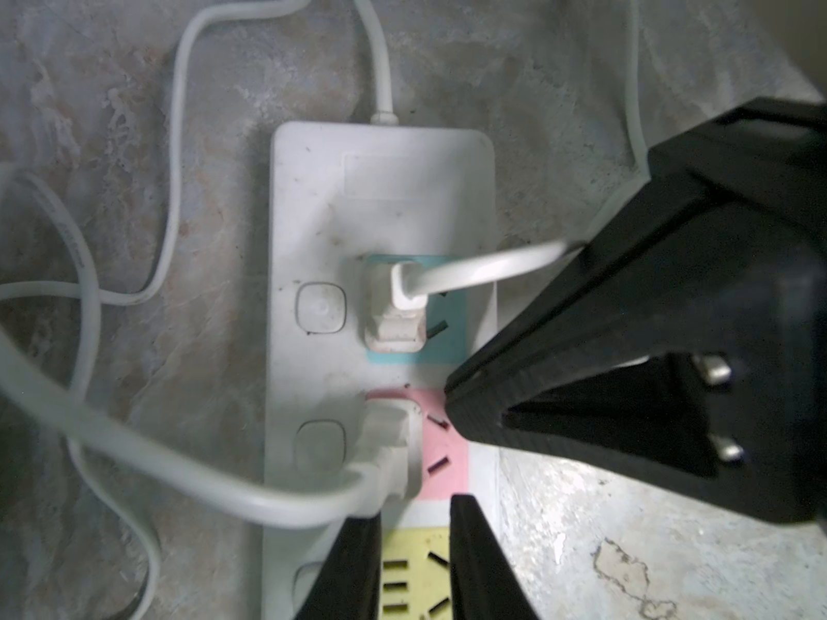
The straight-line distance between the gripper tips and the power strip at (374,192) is 9.5 cm.
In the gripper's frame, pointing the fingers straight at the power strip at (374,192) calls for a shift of 1.5 cm to the left and 6.8 cm up.
